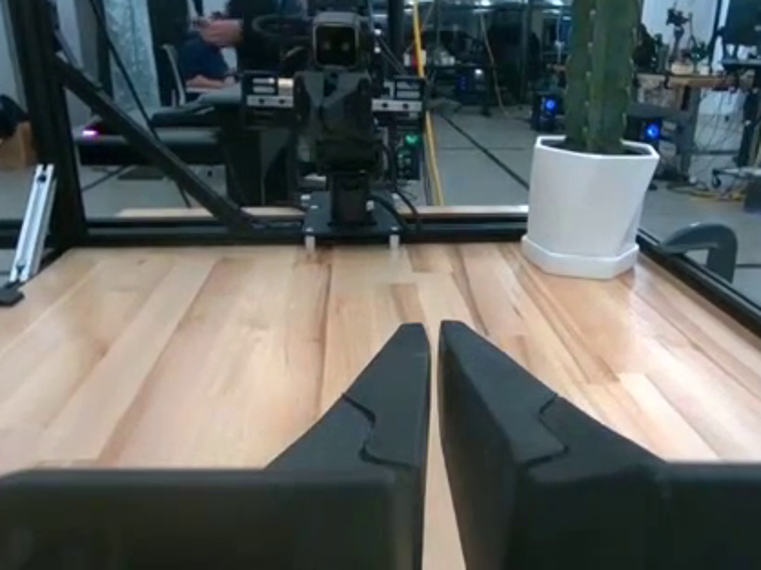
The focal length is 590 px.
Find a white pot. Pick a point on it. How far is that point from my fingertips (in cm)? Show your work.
Where the fingertips would meet: pixel (435, 345), depth ≈ 10.9 cm
White pot: pixel (587, 193), depth ≈ 62.3 cm
Forward = object depth − fingertip depth = 62.3 − 10.9 = 51.4 cm
Right of the fingertips ≈ 21.1 cm
Down from the fingertips ≈ -7.3 cm
Total distance = √(forward² + right² + down²) = √(51.4² + 21.1² + (-7.3)²) = 56.0 cm
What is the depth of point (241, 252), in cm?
74.3
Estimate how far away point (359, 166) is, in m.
0.739
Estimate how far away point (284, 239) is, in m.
0.769
